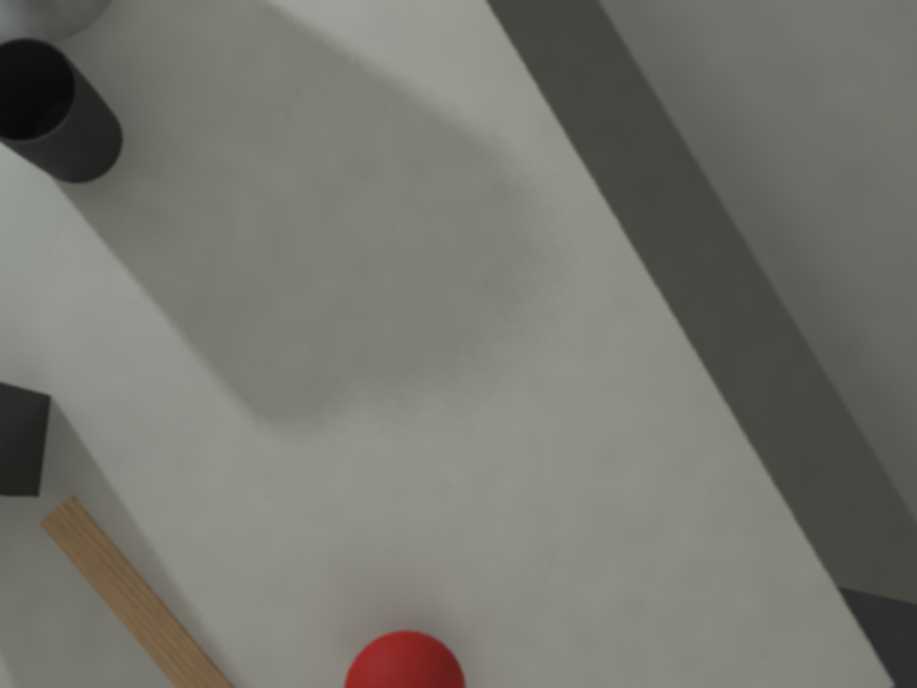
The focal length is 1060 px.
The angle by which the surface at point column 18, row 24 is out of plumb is 4 deg.
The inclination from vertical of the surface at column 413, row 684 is 69 deg.
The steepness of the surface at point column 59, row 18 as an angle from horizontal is 86 deg.
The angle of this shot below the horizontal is 81 deg.
